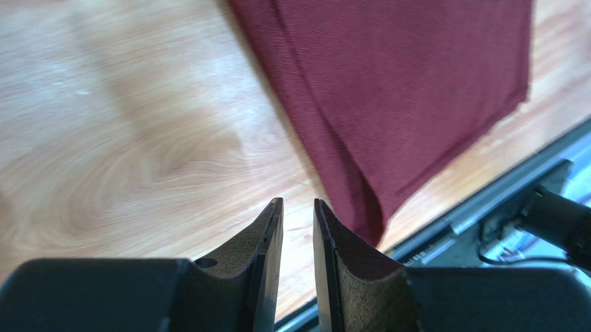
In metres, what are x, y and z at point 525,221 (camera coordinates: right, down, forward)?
(0.317, 0.076, 0.404)

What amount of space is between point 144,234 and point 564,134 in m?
0.525

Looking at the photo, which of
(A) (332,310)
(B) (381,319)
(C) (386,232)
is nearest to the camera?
(B) (381,319)

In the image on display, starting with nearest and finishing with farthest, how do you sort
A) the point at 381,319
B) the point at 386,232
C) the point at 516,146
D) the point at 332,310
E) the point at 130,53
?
the point at 381,319, the point at 332,310, the point at 130,53, the point at 386,232, the point at 516,146

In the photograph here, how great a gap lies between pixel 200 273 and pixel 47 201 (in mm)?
151

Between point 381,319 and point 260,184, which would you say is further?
point 260,184

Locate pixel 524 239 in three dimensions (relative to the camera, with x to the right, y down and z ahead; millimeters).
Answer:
(361, 115, 463)

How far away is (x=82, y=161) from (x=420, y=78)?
0.227m

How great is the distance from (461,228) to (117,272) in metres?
0.401

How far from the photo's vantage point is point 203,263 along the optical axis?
0.072m

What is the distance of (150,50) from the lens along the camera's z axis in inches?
5.52

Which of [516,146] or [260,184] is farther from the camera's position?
[516,146]

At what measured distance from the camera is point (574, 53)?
333mm

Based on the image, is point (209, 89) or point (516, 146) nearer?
point (209, 89)

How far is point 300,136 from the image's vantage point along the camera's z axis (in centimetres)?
19.8

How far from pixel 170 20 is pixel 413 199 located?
0.250 meters

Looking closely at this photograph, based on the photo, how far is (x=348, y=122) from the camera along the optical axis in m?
0.213

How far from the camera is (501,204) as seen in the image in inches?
14.98

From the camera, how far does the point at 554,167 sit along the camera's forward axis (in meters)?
0.417

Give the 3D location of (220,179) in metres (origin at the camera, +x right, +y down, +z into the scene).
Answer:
(-0.045, 0.008, 0.183)

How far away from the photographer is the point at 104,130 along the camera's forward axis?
144mm

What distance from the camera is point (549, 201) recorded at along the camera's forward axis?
15.25 inches

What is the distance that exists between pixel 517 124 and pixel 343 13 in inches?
10.83
